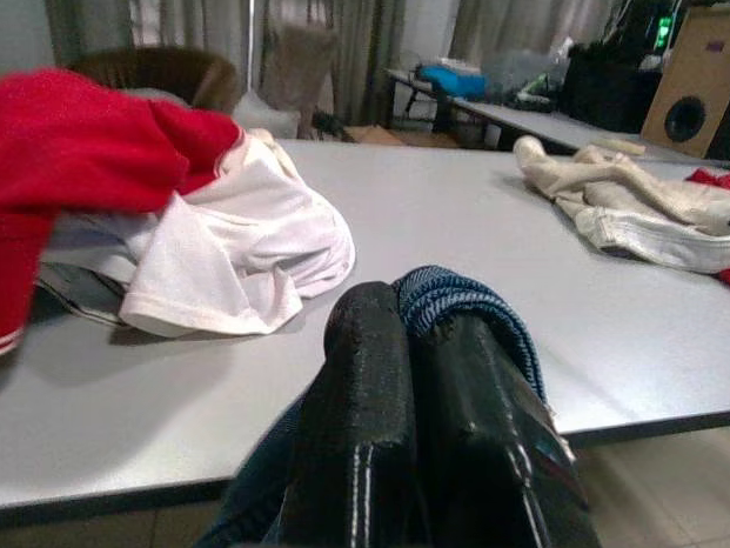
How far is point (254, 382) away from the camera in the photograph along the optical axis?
0.287 m

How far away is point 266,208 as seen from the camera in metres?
0.353

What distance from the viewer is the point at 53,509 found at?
0.703 ft

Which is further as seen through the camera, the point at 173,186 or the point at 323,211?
the point at 323,211

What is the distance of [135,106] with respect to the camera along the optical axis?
25.5 centimetres

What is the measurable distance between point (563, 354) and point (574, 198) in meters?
0.383

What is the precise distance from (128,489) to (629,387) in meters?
0.313

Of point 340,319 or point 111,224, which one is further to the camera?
point 111,224

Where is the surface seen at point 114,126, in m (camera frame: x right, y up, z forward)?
(-0.127, 0.075, 0.240)

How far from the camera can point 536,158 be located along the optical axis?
2.358 feet

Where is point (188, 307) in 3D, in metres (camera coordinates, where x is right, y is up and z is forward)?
(-0.108, -0.021, 0.292)

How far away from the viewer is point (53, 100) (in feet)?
0.898

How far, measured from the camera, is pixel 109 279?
0.283m

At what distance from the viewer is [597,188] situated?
25.80 inches

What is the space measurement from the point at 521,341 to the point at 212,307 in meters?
0.254

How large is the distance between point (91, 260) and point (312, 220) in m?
0.160

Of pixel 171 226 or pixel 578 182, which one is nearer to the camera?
pixel 171 226

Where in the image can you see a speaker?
(692, 100)
